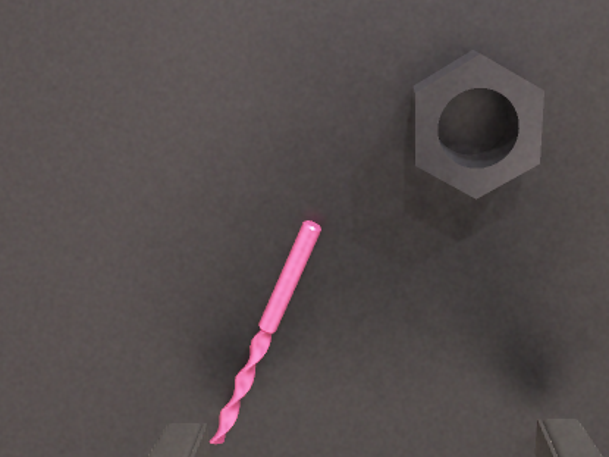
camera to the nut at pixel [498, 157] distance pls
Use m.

Approximately 0.137 m

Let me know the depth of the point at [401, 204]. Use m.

Approximately 0.154 m

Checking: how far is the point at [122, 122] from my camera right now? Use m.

Approximately 0.156 m

